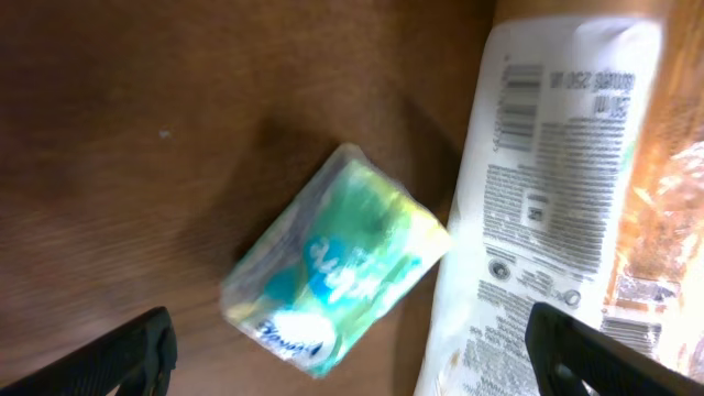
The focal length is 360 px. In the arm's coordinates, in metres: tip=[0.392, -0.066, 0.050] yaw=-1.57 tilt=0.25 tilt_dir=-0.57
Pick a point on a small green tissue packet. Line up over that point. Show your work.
Small green tissue packet: at (355, 241)
Going straight down, the gripper lands at: (340, 284)
Gap right in the image ~ 0.005 m
Gap up in the image ~ 0.014 m
Image right, in the arm's axes = (cos(yaw), sin(yaw)) = (cos(-1.57), sin(-1.57)) = (0.001, -1.000)
Image up, in the arm's axes = (-sin(yaw), cos(yaw)) = (1.000, 0.001)
Move = gap right * image right + gap up * image up = 0.005 * (0.001, -1.000) + 0.014 * (1.000, 0.001) = (0.014, -0.005) m
Target = tip + move = (0.392, -0.066) + (0.014, -0.005) = (0.406, -0.071) m
Length of the move = sqrt(0.014**2 + (-0.005)**2) = 0.015 m
Lined up before moving (within 0.02 m)? 0.015 < 0.02, so yes
